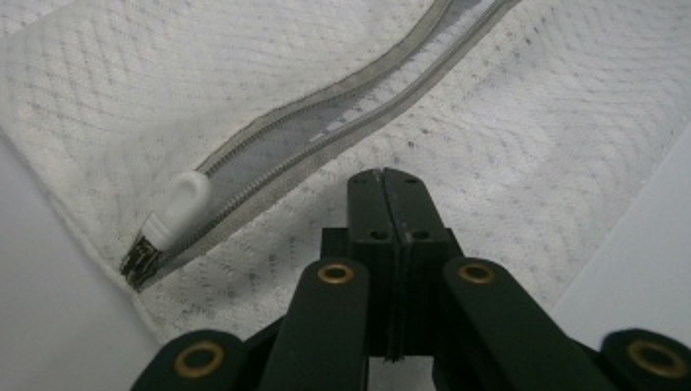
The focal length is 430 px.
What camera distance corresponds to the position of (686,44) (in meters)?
0.15

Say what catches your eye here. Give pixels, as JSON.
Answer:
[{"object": "zipper", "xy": [334, 126]}]

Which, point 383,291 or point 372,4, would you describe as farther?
point 372,4

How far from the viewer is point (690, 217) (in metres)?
0.13

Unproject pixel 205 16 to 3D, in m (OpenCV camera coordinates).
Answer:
(-0.053, -0.067, 0.156)

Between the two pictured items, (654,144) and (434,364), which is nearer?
(434,364)

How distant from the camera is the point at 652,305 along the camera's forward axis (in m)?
0.12

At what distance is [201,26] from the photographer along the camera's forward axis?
0.502 ft

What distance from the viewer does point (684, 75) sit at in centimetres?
14.8

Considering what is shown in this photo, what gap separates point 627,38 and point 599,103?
3.6cm

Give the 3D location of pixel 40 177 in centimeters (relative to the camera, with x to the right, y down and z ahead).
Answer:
(-9.0, -0.5, 12.3)

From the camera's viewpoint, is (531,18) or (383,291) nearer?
(383,291)

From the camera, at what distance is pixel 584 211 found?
124 mm

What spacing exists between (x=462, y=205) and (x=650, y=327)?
57mm

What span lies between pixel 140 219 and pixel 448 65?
0.358 feet

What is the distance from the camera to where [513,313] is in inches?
2.45

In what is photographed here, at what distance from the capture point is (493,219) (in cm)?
12.3

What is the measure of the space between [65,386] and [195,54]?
4.19 inches
